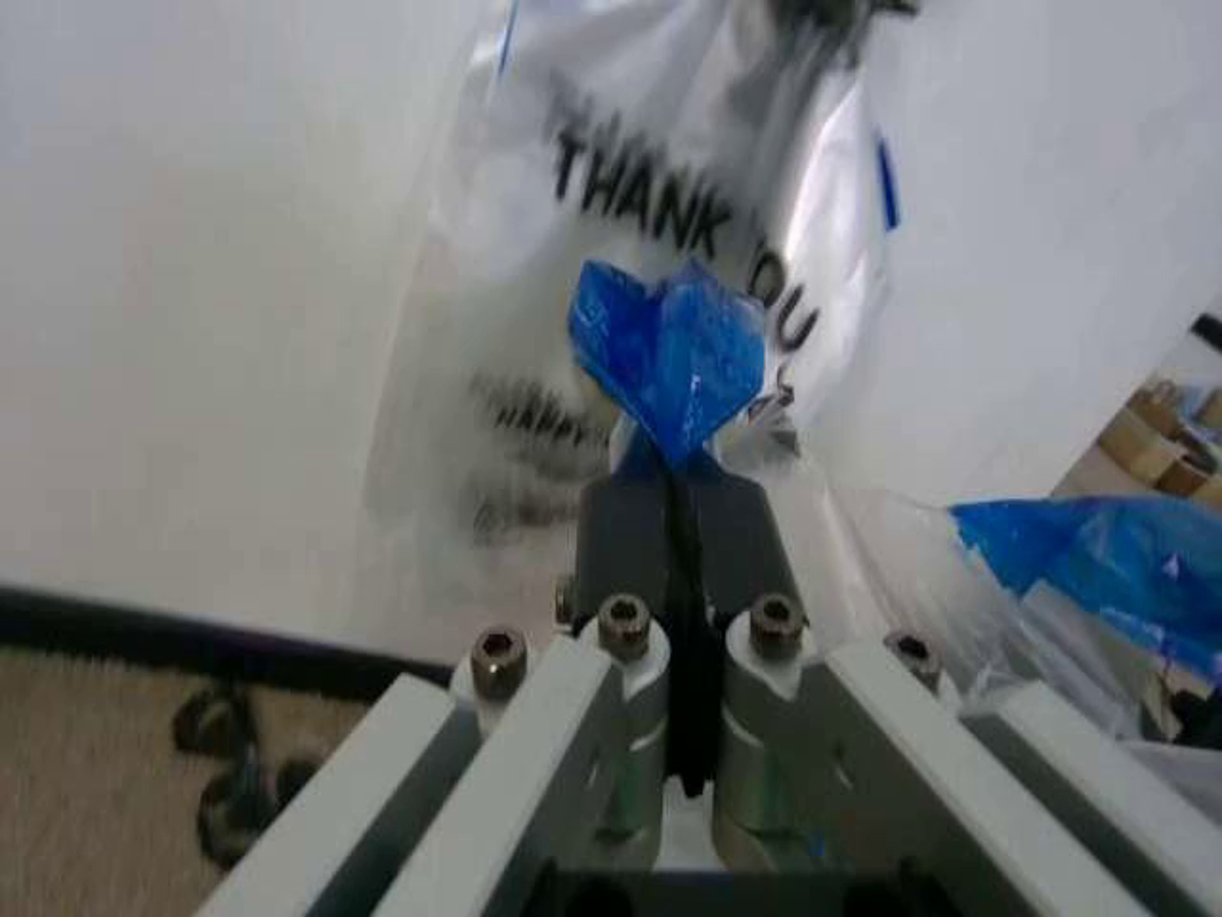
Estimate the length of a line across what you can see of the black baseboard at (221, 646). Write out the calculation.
True span ≈ 4.0 cm
Opposite edges: (217, 676), (225, 627)
Apparent span = √((225 − 217)² + (676 − 627)²) = 50 px
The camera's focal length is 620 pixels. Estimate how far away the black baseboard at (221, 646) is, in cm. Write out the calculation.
Distance = focal length × true span / apparent span = 620 × 4.0 / 50 = 49.6 cm
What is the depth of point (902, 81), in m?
0.414
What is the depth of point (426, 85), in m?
0.357
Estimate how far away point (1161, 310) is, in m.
0.570
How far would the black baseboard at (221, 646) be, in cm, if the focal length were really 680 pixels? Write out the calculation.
Distance = focal length × true span / apparent span = 680 × 4.0 / 50 = 54.4 cm
